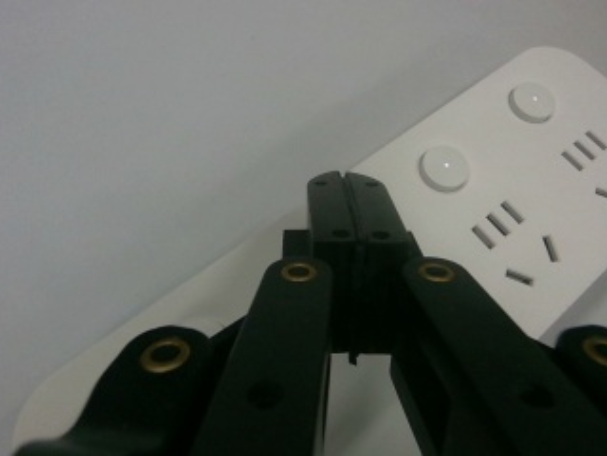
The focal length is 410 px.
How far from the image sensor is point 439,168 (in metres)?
0.12

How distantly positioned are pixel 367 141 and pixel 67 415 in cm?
12.9

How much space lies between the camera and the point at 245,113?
0.540ft

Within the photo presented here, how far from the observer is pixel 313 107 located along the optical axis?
0.17 metres

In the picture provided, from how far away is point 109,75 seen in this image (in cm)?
16.9

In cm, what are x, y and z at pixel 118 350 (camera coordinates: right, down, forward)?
(-4.5, 3.0, 10.1)

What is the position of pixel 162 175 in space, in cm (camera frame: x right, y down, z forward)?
(-5.2, -1.9, 15.2)

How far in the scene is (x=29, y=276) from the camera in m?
0.14

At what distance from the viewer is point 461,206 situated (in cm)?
11.9

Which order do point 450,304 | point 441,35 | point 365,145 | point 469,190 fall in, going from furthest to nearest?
point 441,35
point 365,145
point 469,190
point 450,304

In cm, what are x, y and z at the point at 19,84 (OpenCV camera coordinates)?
(-11.3, -5.7, 16.6)

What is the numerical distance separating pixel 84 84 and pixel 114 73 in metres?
0.01

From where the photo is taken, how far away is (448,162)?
0.401ft

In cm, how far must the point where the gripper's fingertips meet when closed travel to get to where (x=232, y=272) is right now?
3.1

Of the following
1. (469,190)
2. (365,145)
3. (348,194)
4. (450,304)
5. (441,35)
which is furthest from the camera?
(441,35)

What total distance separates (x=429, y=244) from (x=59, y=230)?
12.2 centimetres

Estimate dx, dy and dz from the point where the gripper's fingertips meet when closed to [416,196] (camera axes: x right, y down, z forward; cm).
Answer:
(2.6, -0.5, 1.2)

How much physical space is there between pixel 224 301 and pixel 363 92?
110mm

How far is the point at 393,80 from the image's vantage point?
0.17 m

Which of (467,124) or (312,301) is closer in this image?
(312,301)

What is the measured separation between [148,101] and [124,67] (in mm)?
21

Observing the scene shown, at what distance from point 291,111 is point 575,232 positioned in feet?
0.36

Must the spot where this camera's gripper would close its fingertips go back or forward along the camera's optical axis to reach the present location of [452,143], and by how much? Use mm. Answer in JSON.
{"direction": "forward", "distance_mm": 20}

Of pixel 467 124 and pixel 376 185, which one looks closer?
pixel 376 185

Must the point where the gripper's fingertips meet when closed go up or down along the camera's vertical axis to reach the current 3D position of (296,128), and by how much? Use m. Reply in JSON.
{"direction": "up", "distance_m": 0.035}

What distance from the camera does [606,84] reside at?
5.48 inches

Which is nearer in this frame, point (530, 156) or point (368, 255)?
point (368, 255)
